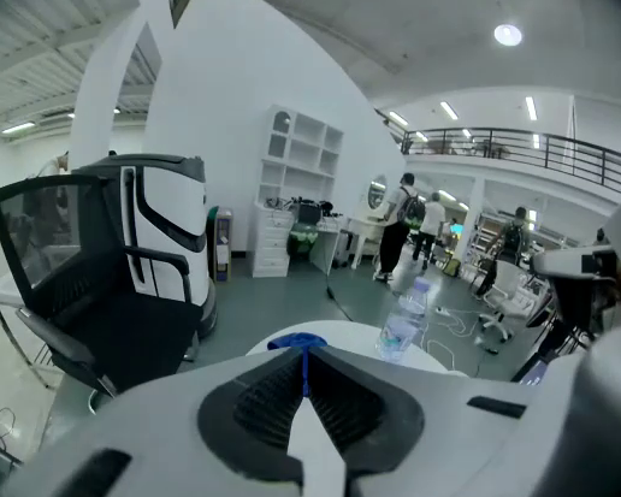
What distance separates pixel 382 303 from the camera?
189.0 centimetres

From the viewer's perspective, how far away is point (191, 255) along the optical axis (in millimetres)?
827

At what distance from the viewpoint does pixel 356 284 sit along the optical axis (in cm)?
224.1

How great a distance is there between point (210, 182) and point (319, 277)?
1.692 metres

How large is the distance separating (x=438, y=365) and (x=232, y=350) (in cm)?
106.5

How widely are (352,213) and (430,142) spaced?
14.133 ft

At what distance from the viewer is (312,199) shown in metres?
2.375

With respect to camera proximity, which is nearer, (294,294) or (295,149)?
(294,294)

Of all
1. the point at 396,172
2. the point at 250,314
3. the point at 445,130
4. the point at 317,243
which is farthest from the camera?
the point at 445,130

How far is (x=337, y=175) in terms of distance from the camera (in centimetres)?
246.8

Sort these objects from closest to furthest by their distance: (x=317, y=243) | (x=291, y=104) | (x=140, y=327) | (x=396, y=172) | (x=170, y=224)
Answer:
(x=140, y=327)
(x=170, y=224)
(x=291, y=104)
(x=317, y=243)
(x=396, y=172)

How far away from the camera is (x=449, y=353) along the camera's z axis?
1244mm

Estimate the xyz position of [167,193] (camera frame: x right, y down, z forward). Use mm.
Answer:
(-632, -256, 668)

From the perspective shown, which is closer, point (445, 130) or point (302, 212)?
point (302, 212)

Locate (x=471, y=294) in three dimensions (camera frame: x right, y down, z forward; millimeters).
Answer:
(3041, 823, 2749)

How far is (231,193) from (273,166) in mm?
567

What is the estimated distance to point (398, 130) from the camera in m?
4.878

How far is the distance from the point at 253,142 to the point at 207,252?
1.306 metres

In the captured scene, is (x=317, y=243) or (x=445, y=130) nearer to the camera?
(x=317, y=243)

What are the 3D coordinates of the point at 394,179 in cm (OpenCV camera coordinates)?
(154.4, -127.6, 312.0)

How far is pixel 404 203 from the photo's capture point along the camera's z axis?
2332mm

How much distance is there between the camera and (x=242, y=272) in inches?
75.38

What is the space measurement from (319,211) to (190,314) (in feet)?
5.012
